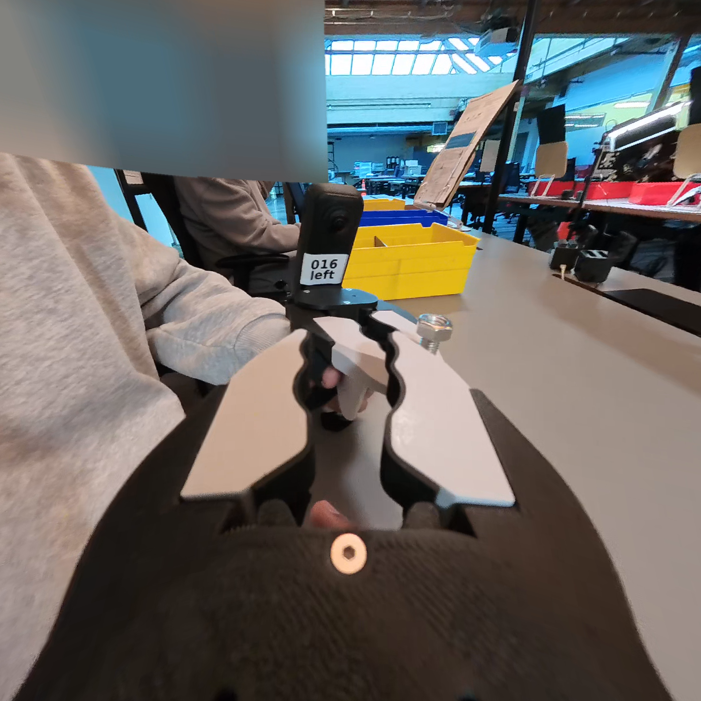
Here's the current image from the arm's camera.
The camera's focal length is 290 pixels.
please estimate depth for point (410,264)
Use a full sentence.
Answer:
The estimated depth of point (410,264) from the camera is 518 mm.
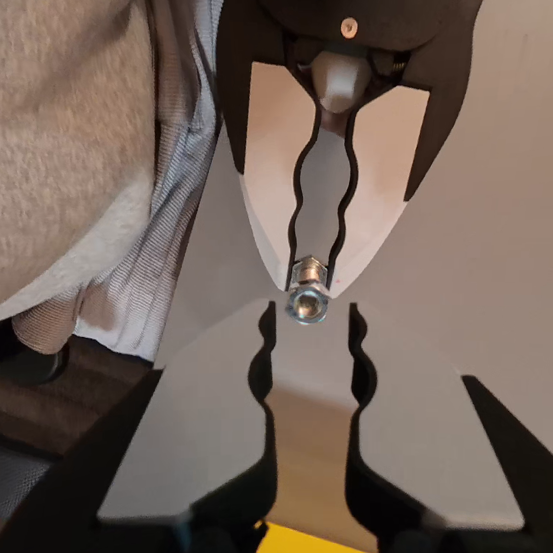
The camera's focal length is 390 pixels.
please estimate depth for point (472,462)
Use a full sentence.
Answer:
The estimated depth of point (472,462) from the camera is 66 mm.
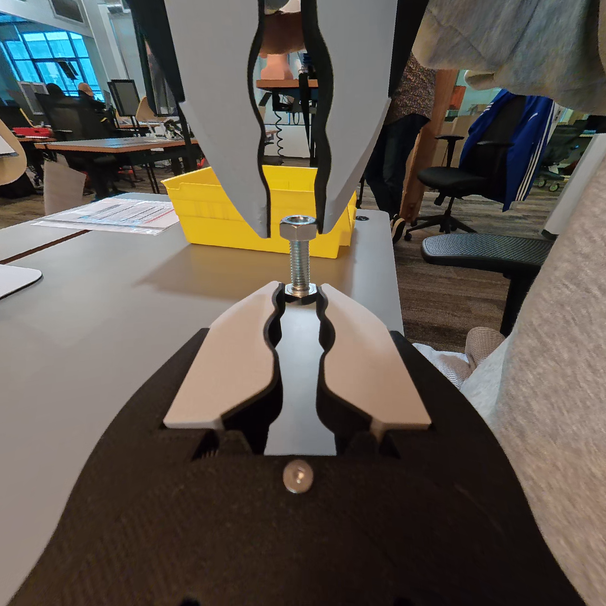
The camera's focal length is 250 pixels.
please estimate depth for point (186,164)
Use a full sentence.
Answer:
The estimated depth of point (186,164) from the camera is 3054 mm.
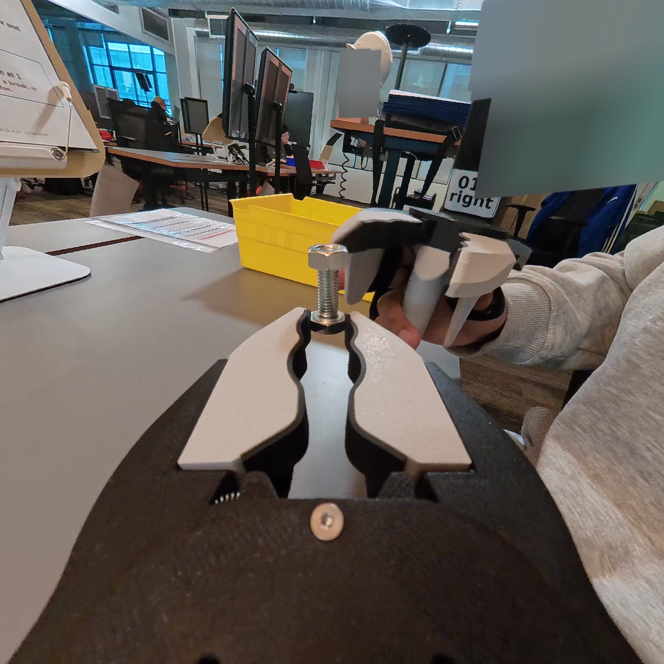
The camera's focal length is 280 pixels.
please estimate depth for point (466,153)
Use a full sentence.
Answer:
The estimated depth of point (466,153) from the camera is 199 mm.
